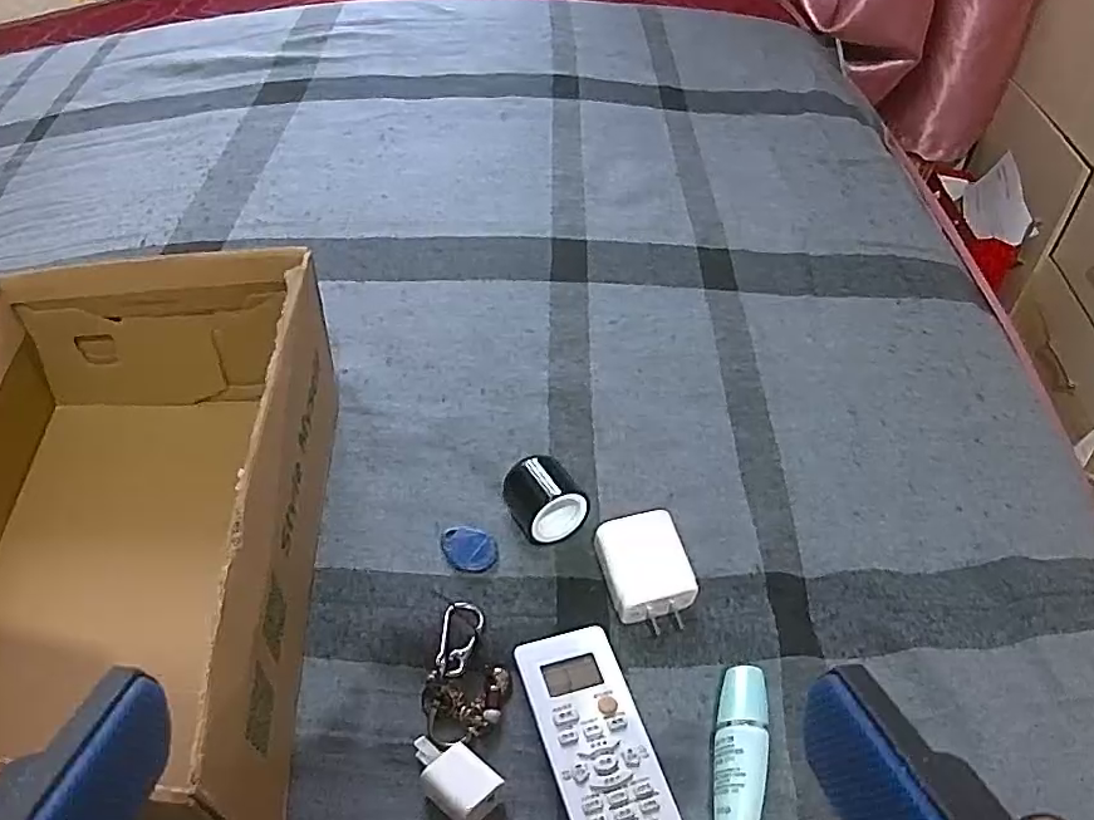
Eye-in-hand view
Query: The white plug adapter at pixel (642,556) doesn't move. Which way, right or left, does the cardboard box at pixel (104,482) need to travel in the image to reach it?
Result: Right
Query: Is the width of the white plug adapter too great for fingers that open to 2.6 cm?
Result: Yes
